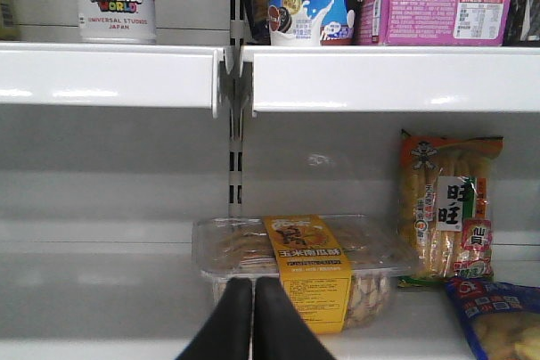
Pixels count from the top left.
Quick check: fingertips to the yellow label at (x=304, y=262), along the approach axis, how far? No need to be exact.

approximately 29cm

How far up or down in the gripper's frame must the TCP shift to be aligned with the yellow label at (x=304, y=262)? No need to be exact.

15cm down

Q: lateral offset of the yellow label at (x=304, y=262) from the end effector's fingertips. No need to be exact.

5cm to the right

